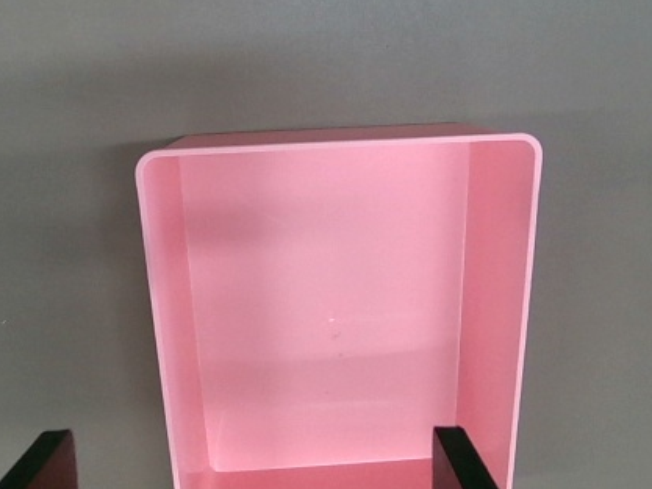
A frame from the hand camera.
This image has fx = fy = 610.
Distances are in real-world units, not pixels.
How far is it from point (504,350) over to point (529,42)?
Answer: 221 mm
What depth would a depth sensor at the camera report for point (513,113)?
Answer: 455 mm
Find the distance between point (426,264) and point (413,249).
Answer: 17 mm
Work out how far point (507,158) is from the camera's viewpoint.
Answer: 399 mm
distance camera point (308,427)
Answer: 532 mm
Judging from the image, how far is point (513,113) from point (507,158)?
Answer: 73 mm
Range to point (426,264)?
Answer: 488 mm
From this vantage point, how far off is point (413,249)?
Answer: 483 mm
